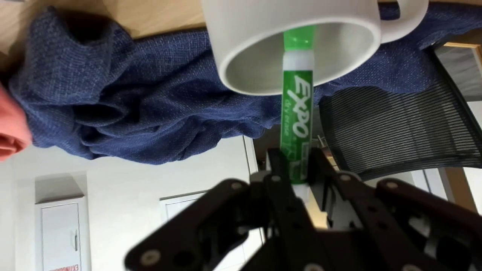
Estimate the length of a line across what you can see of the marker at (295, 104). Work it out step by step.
True size ≈ 1.7 cm
Opposite edges: (281, 104), (312, 105)
Apparent size = √((312 - 281)² + (105 - 104)²) = 31 px
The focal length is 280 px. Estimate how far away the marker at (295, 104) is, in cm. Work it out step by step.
Distance = focal length × true size / apparent size = 280 × 1.7 / 31 = 15.4 cm
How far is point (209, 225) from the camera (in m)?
0.098
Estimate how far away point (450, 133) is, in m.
0.715
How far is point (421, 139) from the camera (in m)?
0.783
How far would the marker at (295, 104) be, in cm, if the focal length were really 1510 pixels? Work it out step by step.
Distance = focal length × true size / apparent size = 1510 × 1.7 / 31 = 82.8 cm
